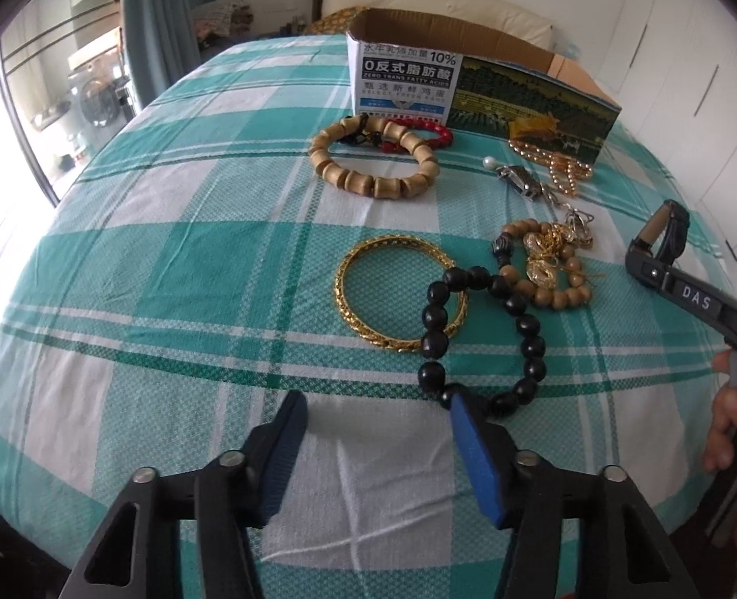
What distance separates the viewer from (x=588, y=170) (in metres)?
0.24

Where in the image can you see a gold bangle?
(395, 291)

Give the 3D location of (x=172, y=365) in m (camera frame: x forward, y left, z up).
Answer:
(0.127, 0.094, -0.030)

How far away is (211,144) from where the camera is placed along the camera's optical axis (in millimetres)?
231

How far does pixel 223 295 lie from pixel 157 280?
48 mm

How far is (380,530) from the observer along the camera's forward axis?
0.10 meters

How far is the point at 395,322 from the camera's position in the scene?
148mm

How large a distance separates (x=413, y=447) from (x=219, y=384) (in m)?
0.09

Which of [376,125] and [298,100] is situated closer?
[376,125]

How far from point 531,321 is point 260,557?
0.537ft

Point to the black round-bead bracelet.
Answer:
(482,336)

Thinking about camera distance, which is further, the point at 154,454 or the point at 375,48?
the point at 375,48

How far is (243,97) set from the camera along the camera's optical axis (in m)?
0.29

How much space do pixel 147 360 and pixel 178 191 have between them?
134mm

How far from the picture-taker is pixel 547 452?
115 millimetres

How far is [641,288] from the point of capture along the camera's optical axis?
0.18m

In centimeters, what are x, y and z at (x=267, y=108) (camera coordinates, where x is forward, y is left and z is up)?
(27.2, 10.6, 20.0)

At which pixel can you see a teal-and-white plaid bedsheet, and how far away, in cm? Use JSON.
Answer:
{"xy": [176, 295], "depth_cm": 14.7}

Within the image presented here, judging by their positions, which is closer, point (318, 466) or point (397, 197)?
point (318, 466)

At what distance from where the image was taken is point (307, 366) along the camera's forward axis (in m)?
0.13
